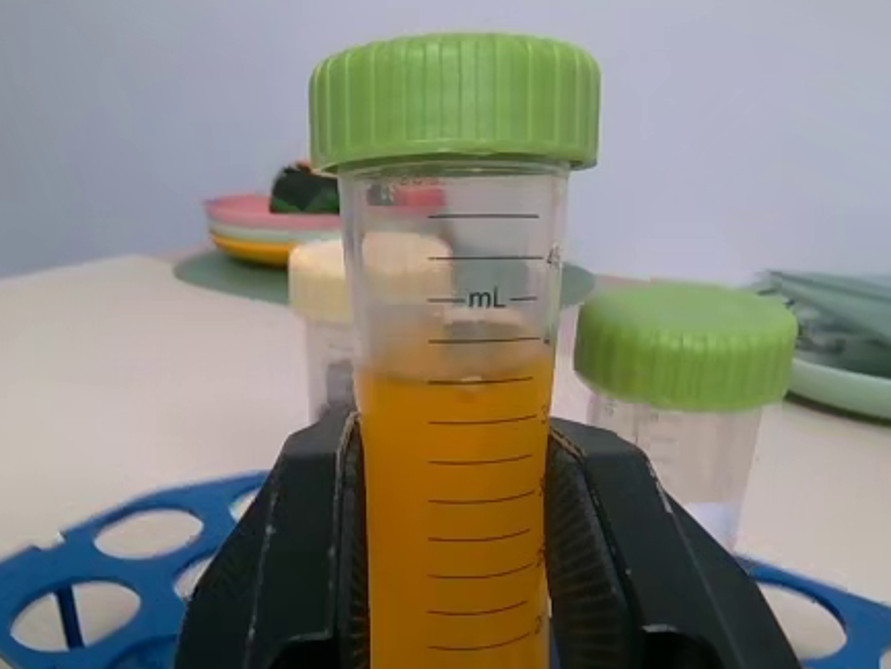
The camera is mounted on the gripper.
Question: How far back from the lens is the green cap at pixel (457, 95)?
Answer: 7.7 centimeters

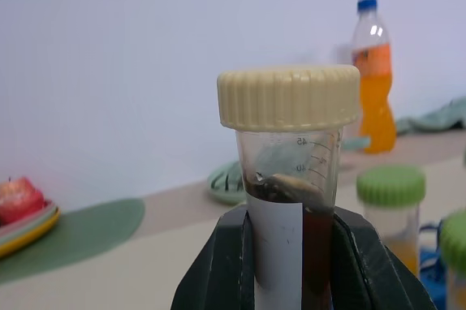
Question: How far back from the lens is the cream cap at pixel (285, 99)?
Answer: 6.3 centimeters

